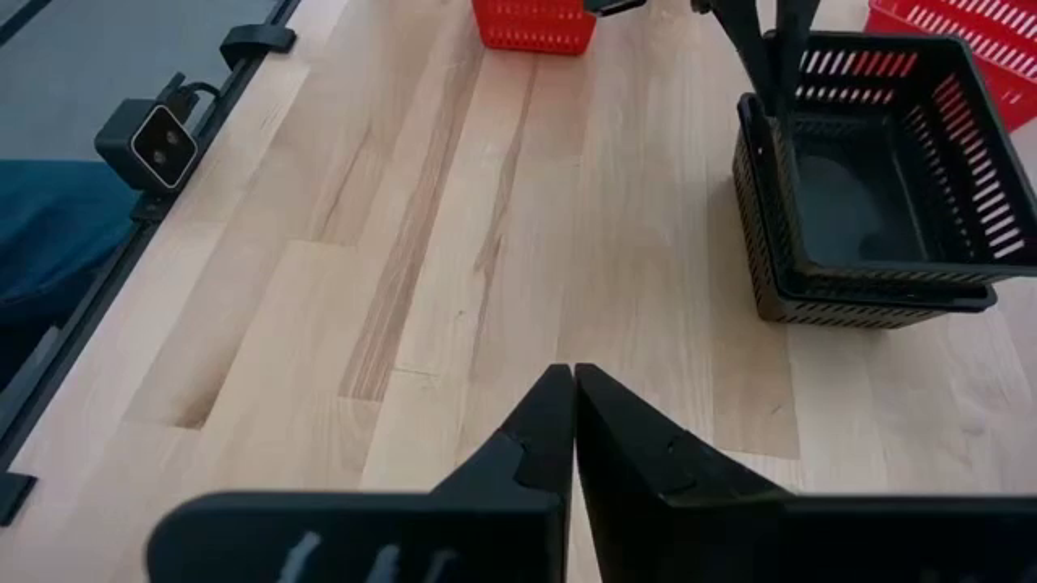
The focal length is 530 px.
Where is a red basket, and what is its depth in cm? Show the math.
Location: (524, 25)
Edges: (478, 27), (593, 27)
Apparent size = 593 - 478 = 115 px
Actual size ~ 9.3 cm
Distance = focal length * actual size / apparent size = 530 * 9.3 / 115 = 42.9 cm
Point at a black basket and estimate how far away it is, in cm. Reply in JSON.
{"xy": [904, 191], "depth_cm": 33.4}
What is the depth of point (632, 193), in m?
0.37
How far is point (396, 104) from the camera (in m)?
0.41
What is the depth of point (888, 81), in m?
0.34
